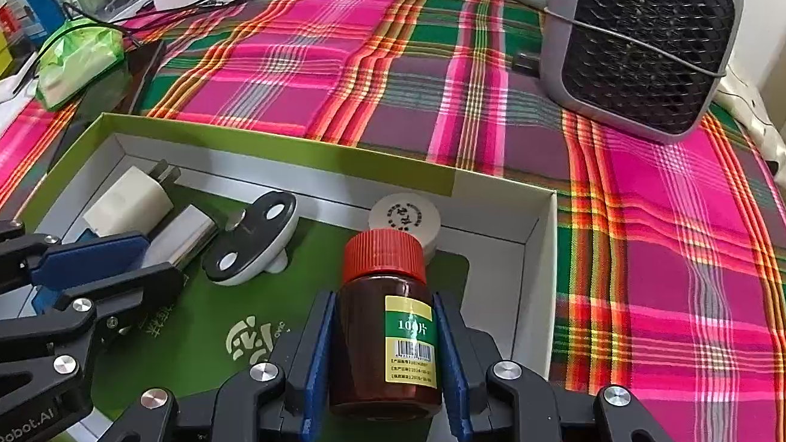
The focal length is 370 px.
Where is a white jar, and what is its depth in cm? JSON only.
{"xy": [405, 217], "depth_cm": 13.4}
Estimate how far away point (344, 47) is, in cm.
24.9
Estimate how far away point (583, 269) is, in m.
0.140
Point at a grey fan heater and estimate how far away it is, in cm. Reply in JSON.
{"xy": [642, 27], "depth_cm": 14.0}
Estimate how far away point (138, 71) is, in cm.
24.5
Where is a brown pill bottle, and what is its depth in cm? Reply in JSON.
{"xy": [383, 346], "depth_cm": 8.8}
